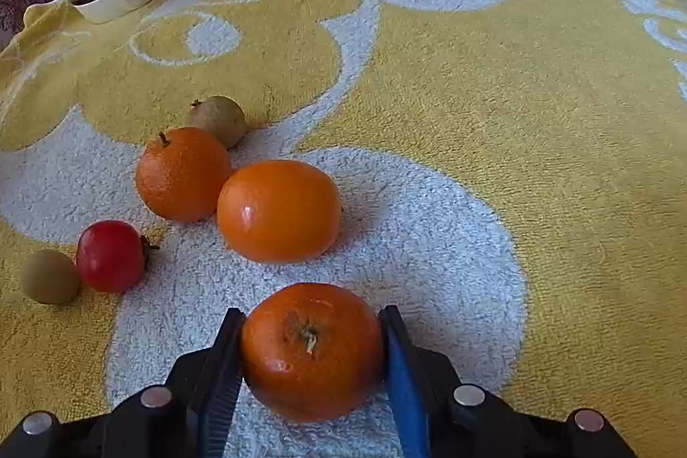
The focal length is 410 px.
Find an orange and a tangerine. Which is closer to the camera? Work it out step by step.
Orange: pixel (313, 341), depth ≈ 9.4 cm
Tangerine: pixel (183, 169), depth ≈ 15.0 cm
Depths: 9.4 < 15.0
Closer: orange
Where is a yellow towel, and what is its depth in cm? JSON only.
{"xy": [591, 199], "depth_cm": 13.2}
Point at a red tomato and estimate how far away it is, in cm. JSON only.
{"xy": [109, 257], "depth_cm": 14.3}
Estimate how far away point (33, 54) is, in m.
0.383
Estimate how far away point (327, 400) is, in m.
0.092
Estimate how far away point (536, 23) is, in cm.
20.7
